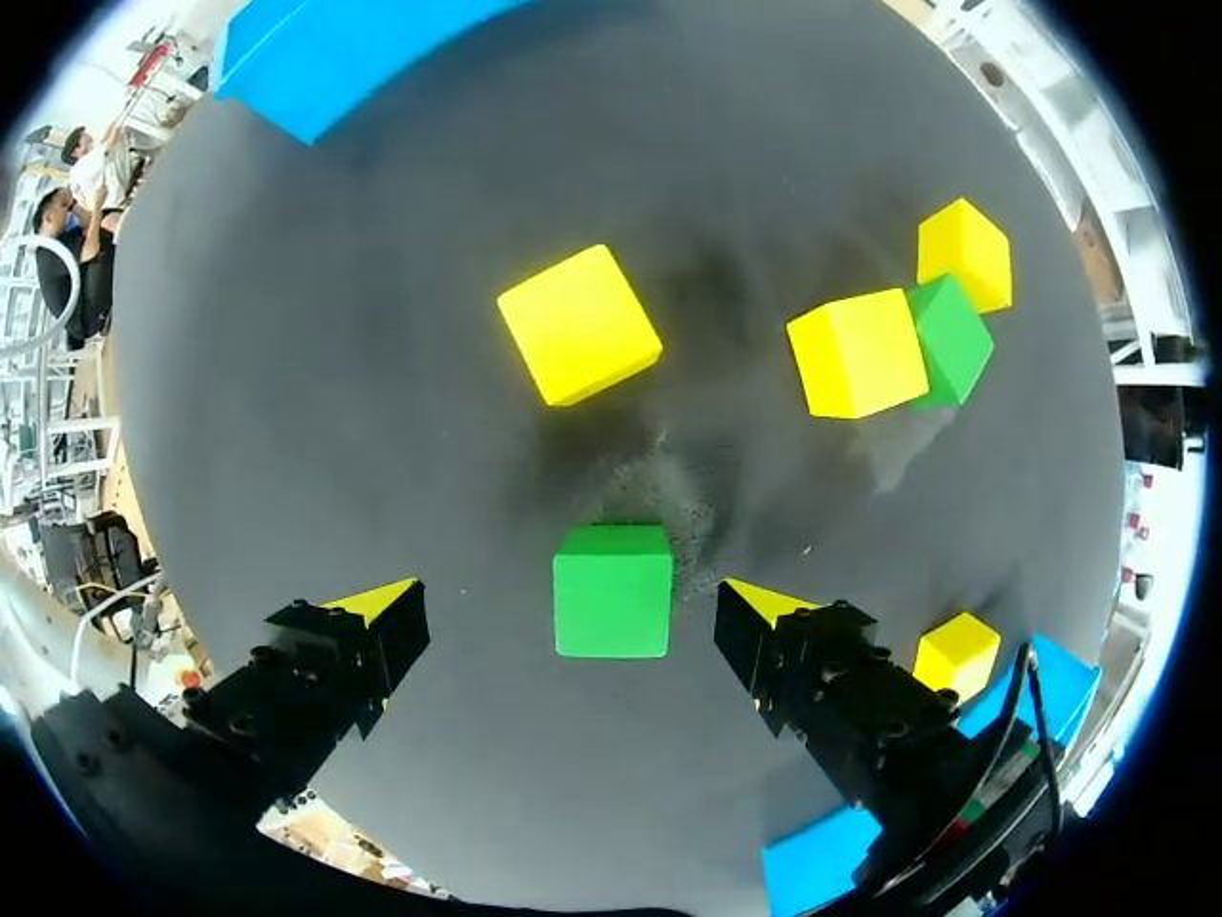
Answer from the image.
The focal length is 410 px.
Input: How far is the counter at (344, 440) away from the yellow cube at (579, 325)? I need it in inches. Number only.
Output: 4.0
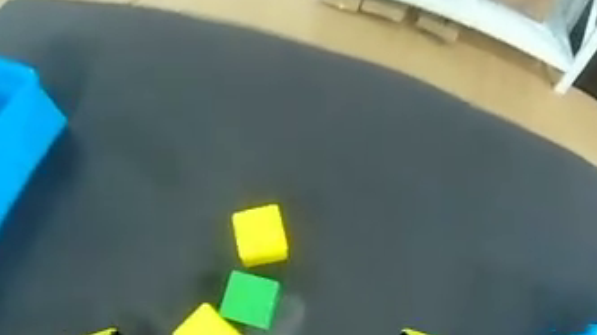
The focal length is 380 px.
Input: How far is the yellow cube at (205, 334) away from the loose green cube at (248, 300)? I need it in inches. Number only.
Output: 1.3
